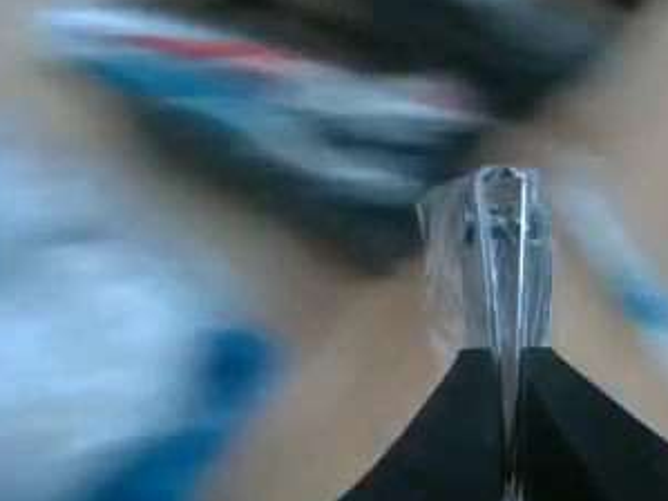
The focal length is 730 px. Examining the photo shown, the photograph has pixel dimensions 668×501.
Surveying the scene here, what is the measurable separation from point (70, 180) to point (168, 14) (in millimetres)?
81

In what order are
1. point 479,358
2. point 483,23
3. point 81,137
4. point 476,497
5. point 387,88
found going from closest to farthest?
point 476,497 → point 479,358 → point 387,88 → point 81,137 → point 483,23

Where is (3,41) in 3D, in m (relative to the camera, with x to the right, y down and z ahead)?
(-0.148, -0.095, 0.357)

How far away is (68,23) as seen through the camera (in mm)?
276

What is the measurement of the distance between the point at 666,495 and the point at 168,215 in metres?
0.278

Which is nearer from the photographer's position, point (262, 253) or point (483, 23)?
point (262, 253)

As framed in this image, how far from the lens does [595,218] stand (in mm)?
336

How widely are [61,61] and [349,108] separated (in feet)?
0.474

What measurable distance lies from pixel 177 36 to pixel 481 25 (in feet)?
0.550

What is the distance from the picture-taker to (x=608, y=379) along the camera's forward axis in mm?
296

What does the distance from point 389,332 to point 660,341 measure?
0.123 metres

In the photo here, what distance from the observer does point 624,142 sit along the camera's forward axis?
0.366 meters

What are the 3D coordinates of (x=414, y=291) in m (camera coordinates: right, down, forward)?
(0.035, 0.018, 0.309)

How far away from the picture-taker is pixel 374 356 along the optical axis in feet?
0.962

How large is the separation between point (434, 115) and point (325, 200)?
5.8cm

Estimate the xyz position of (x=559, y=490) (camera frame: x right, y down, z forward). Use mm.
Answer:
(24, 25, 73)

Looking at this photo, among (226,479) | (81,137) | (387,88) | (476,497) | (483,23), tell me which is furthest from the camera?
(483,23)

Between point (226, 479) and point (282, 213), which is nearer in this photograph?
point (226, 479)

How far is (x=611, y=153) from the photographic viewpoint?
0.361 m

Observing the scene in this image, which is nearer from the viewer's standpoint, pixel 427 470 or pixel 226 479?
pixel 427 470

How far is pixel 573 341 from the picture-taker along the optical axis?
0.304m

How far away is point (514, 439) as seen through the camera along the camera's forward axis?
3.43 inches

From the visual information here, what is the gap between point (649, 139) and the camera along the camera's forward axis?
1.210ft
